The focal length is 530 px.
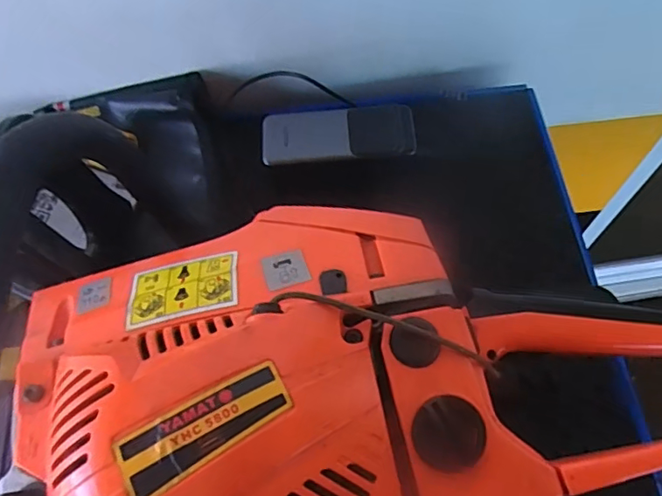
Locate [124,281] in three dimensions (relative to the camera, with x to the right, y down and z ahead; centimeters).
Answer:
(-11.5, 1.9, 30.4)

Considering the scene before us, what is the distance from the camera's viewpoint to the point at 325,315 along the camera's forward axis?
260 mm

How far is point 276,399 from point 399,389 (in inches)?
2.62

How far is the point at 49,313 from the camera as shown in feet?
0.997

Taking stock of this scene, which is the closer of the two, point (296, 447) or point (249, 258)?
point (296, 447)

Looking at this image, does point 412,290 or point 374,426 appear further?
point 412,290

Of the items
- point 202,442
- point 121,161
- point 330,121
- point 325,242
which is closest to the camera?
point 202,442

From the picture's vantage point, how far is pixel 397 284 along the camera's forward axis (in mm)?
286

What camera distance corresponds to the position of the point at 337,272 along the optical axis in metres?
0.286

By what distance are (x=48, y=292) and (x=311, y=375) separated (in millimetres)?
174

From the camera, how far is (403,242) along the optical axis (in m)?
0.304

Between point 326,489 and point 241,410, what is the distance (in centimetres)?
4.9

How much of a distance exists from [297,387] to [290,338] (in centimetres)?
2.3

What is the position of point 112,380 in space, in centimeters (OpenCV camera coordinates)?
(-9.4, 5.7, 23.3)

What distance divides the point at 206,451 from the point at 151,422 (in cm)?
2.6

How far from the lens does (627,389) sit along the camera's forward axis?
38.9 centimetres

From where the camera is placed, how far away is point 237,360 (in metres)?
0.230

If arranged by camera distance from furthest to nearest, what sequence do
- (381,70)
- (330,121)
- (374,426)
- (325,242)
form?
1. (381,70)
2. (330,121)
3. (325,242)
4. (374,426)

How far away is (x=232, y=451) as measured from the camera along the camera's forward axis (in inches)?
8.47

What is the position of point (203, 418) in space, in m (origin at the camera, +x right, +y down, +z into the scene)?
(-0.052, 0.070, 0.220)

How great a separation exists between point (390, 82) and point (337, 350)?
1.167 ft

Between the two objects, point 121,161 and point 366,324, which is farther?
point 121,161

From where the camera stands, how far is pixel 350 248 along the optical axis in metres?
0.300
